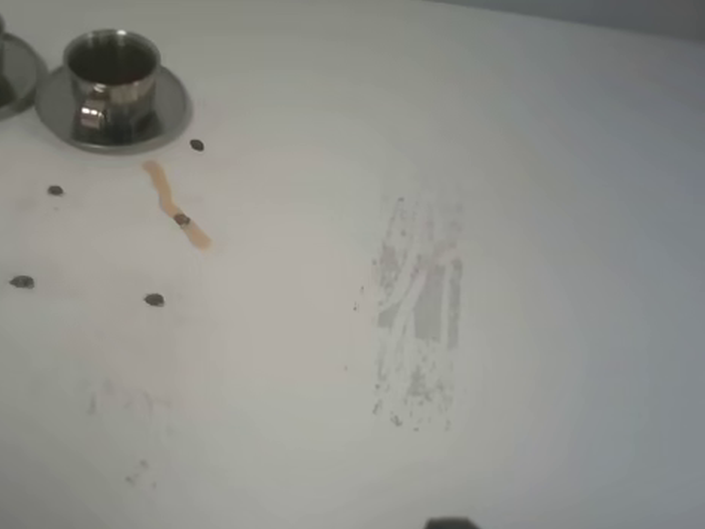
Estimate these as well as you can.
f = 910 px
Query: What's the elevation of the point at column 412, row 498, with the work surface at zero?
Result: 0 mm
